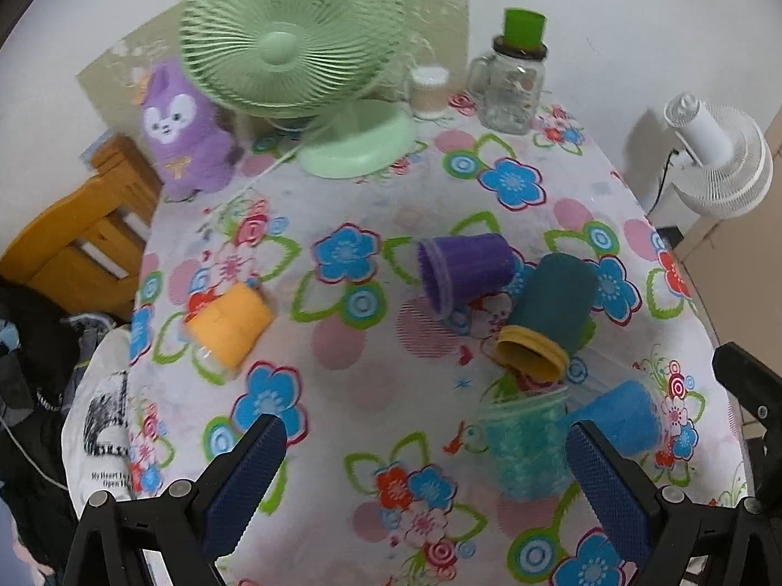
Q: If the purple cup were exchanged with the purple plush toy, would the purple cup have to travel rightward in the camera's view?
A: no
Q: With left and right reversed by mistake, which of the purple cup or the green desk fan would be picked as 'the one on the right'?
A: the green desk fan
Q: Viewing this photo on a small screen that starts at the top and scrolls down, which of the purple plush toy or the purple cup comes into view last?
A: the purple cup
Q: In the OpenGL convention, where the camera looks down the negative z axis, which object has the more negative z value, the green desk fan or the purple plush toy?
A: the purple plush toy
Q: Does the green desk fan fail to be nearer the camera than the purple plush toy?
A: no
